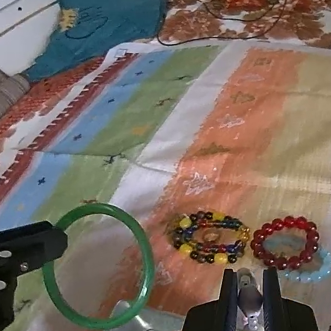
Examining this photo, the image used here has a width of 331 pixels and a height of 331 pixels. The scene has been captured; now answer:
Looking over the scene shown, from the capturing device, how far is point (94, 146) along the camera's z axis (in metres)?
0.541

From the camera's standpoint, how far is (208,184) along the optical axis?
40.8 cm

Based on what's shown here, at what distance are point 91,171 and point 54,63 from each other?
0.556m

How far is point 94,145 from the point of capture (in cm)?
54.3

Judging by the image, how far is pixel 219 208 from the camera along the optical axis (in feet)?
1.234

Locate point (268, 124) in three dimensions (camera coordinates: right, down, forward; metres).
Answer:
(0.152, -0.063, 0.465)

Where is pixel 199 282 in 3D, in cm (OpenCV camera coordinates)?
(3.2, 11.8, 31.2)

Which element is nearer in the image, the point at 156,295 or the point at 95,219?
the point at 156,295

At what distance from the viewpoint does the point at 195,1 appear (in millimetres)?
950

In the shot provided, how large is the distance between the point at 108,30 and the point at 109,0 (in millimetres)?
161

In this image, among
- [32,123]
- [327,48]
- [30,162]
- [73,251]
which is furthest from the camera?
[32,123]

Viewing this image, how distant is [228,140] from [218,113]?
75 millimetres

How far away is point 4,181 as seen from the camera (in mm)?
557

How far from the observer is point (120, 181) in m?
0.452

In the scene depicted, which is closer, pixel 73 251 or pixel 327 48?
pixel 73 251

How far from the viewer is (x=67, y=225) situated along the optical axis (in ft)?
0.628

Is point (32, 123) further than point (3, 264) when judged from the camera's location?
Yes

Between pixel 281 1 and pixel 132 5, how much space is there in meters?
0.448

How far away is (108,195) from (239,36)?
0.540m

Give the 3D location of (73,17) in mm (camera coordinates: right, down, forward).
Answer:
(-333, -487, 970)

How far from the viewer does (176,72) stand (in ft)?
2.192

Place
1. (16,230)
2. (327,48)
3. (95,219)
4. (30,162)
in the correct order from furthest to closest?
1. (327,48)
2. (30,162)
3. (95,219)
4. (16,230)

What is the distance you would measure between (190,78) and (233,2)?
452 millimetres
